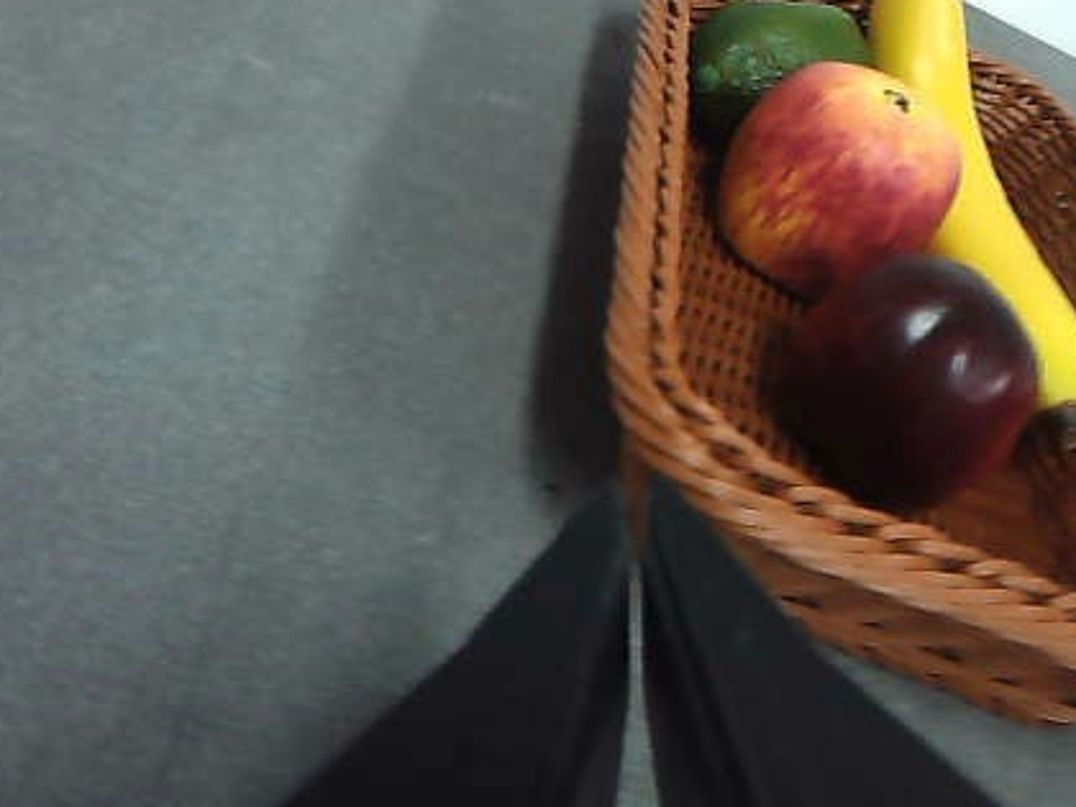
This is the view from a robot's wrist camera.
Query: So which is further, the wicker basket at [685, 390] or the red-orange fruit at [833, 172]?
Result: red-orange fruit
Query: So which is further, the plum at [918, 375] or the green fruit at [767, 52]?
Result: green fruit
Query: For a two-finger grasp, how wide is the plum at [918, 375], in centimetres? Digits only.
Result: 6.3
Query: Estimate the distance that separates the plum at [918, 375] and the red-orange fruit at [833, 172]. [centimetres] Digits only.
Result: 7.5
